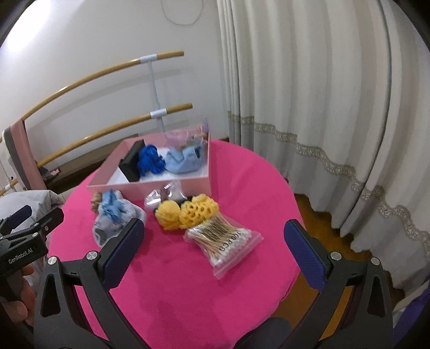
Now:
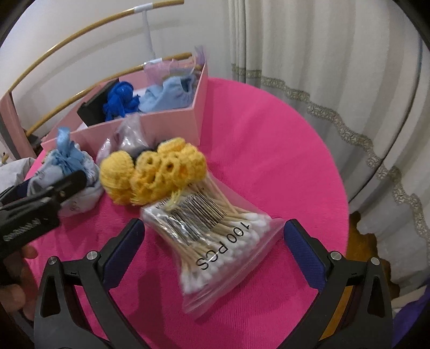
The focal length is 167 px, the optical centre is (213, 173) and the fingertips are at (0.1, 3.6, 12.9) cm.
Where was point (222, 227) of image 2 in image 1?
[227, 234]
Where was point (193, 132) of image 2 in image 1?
[208, 189]
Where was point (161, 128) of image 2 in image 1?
[190, 187]
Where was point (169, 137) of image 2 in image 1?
[197, 193]
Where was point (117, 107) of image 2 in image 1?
[149, 166]
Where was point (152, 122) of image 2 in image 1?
[185, 183]
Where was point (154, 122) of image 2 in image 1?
[186, 184]
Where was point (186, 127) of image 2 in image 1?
[205, 187]
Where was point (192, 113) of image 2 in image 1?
[208, 179]
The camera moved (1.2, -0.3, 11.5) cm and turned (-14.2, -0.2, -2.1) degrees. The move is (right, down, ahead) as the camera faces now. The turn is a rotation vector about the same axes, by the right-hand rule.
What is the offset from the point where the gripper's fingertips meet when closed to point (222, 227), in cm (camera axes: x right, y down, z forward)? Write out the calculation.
Same point in image 1: (227, 234)
Lens distortion: too large to triangulate
Estimated depth ~ 8.5 cm
Right of the camera = (x - centre x) * depth / focal length = (222 - 213) * 8.5 / 167 = 0.5 cm
Down from the camera = (y - centre y) * depth / focal length = (227 - 173) * 8.5 / 167 = 2.7 cm
From the fingertips = (right, down, depth) - fingertips = (0.5, 2.7, 8.5) - (0.1, 3.6, 12.9) = (0.4, -0.9, -4.4) cm
If I closed now, would that point be between the fingertips? no
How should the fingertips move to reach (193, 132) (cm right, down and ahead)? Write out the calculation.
Same point in image 1: (208, 189)
Lens distortion: small
Corrected for the turn = (208, 189) rotated by (14.2, 0.2, 2.1) degrees = (209, 147)
Disparity in x = 209 - 193 = 16 px
Pixels from centre = 209 - 213 = -4 px
Depth = (focal length * move right - pixels from centre * move ahead) / disparity = (167 * 1.2 - (-4) * 11.5) / 16 = (200.4 - (-46)) / 16 = 246.4 / 16 = 15.4 cm
Right of the camera = (x - centre x) * depth / focal length = (193 - 213) * 15.4 / 167 = -1.8 cm
Down from the camera = (y - centre y) * depth / focal length = (132 - 173) * 15.4 / 167 = -3.8 cm
From the fingertips = (right, down, depth) - fingertips = (-1.8, -3.8, 15.4) - (0.1, 3.6, 12.9) = (-1.9, -7.4, 2.5) cm
If I closed now, would that point be between the fingertips? no
